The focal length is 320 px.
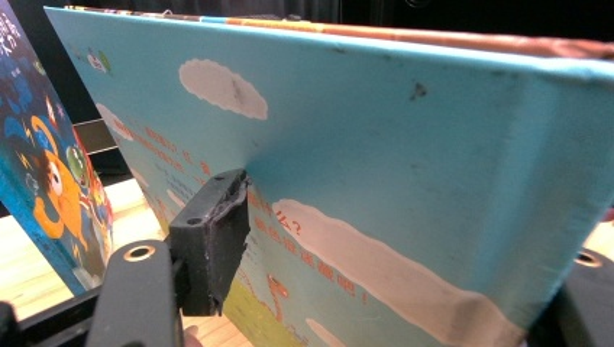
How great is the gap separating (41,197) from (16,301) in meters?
0.171

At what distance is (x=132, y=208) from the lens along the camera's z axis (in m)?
0.439

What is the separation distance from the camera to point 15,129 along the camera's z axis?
0.225 m

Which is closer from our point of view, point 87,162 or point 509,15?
point 87,162

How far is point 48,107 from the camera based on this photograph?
31.3cm

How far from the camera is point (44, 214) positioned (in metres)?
0.222

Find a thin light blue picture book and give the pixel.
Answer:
[406,145]

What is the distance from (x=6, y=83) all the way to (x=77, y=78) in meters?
1.414

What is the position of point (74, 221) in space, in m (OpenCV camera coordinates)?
(-0.206, 0.042, 0.275)

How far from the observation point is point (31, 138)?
24.6 cm

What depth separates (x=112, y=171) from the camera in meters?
1.677

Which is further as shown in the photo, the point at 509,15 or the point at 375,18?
the point at 375,18

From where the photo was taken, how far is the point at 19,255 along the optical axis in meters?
0.369

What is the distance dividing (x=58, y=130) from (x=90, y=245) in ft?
0.409

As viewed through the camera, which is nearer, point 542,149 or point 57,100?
point 542,149

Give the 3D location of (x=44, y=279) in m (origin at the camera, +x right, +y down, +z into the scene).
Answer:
(-0.284, 0.114, 0.336)

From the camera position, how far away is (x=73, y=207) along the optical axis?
282 mm

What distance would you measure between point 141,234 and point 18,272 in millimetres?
126
